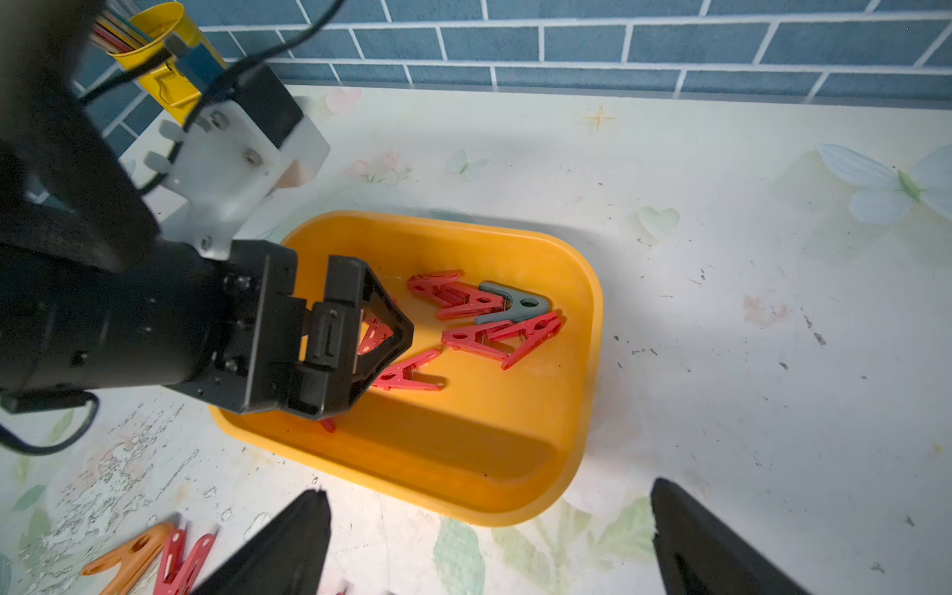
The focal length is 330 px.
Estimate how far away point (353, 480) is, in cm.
18.1
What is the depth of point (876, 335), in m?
0.23
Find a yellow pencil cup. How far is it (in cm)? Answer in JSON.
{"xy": [163, 83], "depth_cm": 36.7}
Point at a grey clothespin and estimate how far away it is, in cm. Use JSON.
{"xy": [527, 304], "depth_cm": 27.4}
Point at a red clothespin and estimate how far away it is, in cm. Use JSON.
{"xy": [176, 575], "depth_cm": 23.3}
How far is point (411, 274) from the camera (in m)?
0.30
